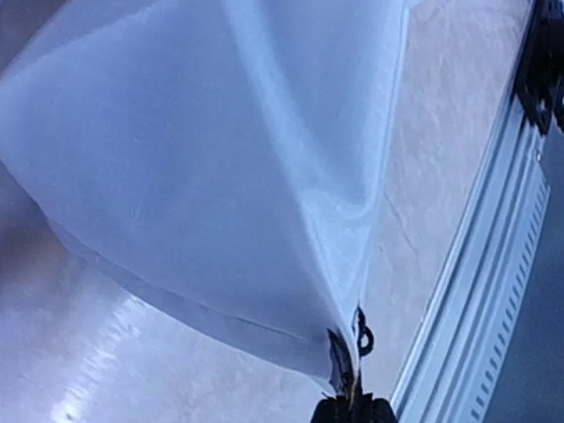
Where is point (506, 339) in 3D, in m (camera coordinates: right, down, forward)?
(0.179, 0.107, 0.362)

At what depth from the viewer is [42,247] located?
145mm

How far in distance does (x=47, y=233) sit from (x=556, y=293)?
1.562ft

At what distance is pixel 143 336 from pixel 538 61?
40.9 centimetres

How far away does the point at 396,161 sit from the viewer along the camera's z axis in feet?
0.869

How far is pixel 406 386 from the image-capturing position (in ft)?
0.896

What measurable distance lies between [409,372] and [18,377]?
0.214m

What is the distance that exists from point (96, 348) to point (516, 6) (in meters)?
0.442

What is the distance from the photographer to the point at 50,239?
146 millimetres

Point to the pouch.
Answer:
[220, 106]

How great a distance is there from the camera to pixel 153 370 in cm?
17.0

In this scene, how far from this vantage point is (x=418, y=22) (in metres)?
0.282

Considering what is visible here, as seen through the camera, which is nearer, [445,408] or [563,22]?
[445,408]

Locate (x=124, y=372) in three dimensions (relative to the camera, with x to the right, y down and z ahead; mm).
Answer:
(-56, 57, 162)

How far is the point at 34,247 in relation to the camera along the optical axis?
0.143 metres

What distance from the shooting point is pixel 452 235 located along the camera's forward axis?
30.6 centimetres

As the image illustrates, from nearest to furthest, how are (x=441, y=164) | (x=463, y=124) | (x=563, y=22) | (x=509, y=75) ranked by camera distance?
(x=441, y=164), (x=463, y=124), (x=509, y=75), (x=563, y=22)

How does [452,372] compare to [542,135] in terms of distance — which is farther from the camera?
[542,135]
